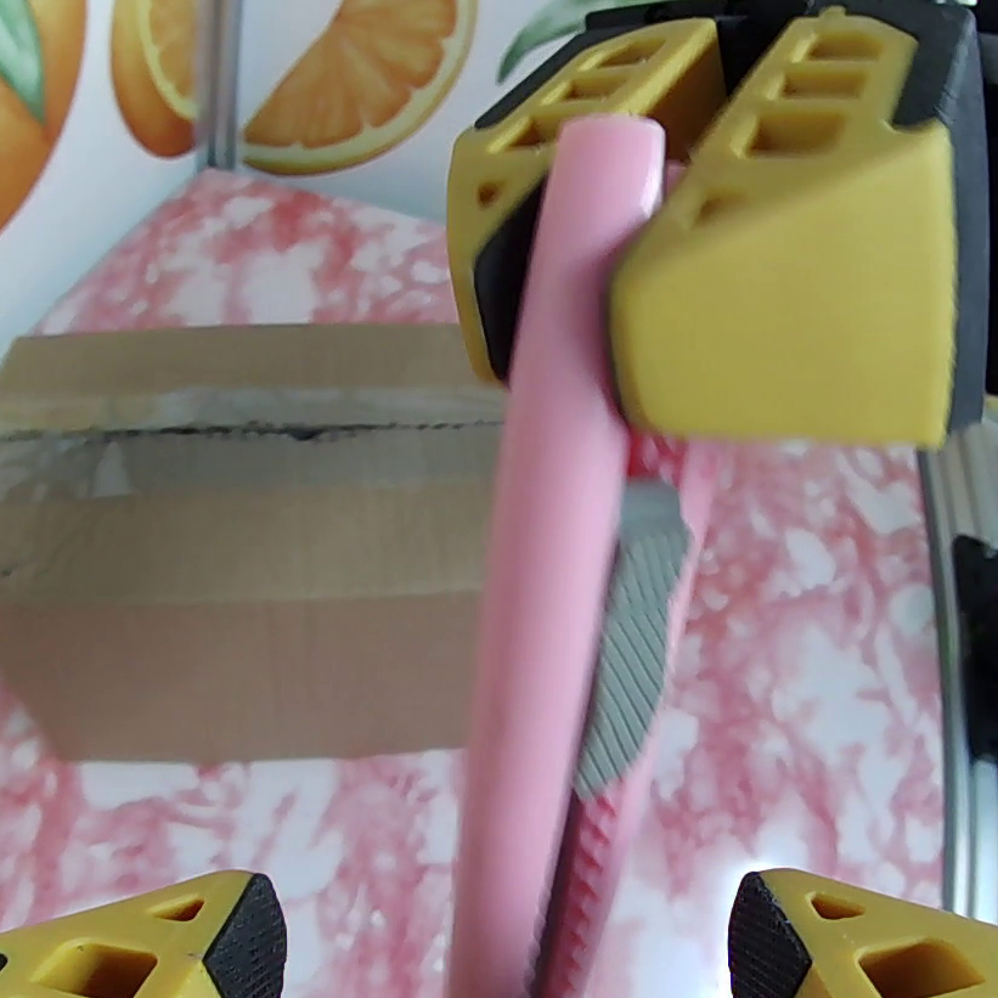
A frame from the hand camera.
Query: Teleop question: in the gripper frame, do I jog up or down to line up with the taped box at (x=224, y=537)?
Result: down
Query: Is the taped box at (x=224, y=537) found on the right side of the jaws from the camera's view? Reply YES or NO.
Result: NO
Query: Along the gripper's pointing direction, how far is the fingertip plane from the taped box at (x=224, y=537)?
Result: 17.3 cm
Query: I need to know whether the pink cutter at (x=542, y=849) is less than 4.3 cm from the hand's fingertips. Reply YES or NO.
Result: YES
